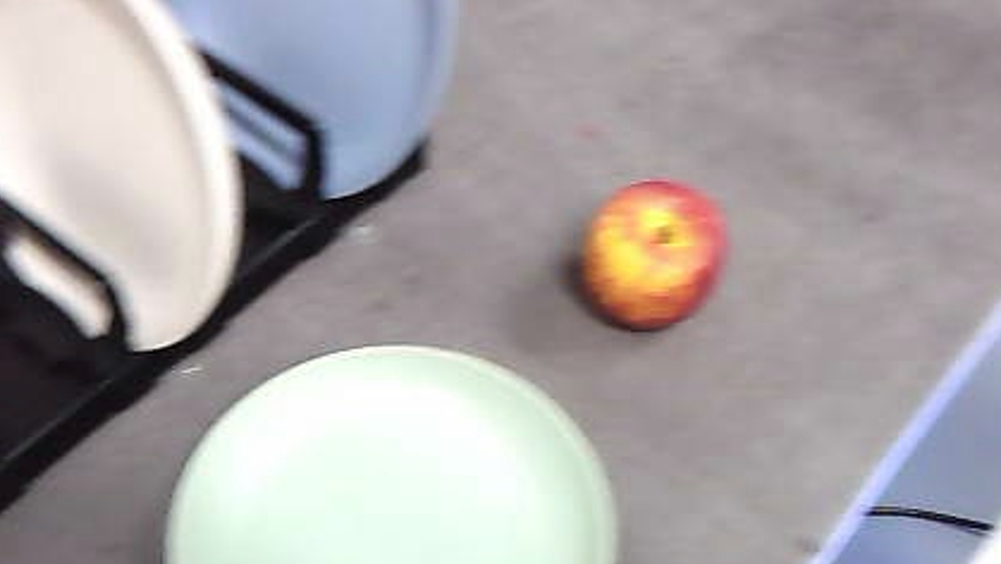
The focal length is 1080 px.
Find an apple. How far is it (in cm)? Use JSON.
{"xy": [655, 244], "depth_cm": 55.5}
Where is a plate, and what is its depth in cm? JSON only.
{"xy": [416, 505], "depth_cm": 52.2}
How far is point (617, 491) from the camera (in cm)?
53.5
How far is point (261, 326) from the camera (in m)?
0.59
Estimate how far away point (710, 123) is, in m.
0.68
